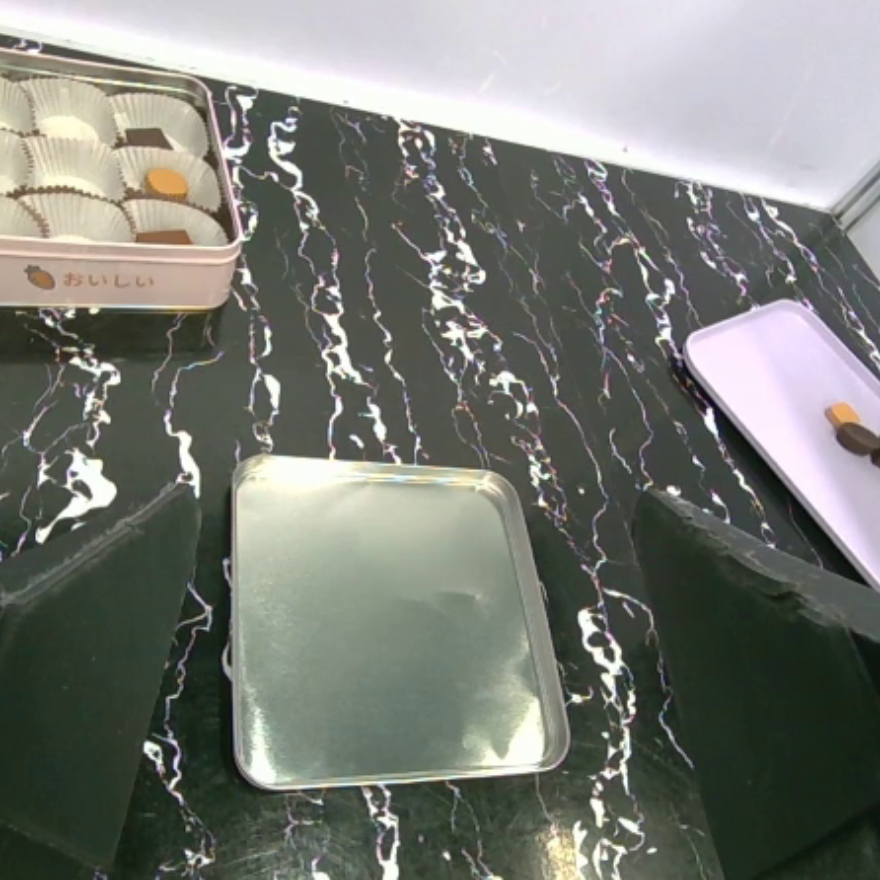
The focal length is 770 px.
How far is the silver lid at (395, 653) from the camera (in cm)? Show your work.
Real span: about 18.8 cm
Endpoints: (382, 464), (404, 782)
Span in pixels = sqrt((404 - 382)^2 + (782 - 464)^2) = 319 px
Distance from the camera = focal length * real span / span in pixels = 770 * 18.8 / 319 = 45.4 cm
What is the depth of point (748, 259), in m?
0.832
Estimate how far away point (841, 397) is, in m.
0.734
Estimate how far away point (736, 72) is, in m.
0.810
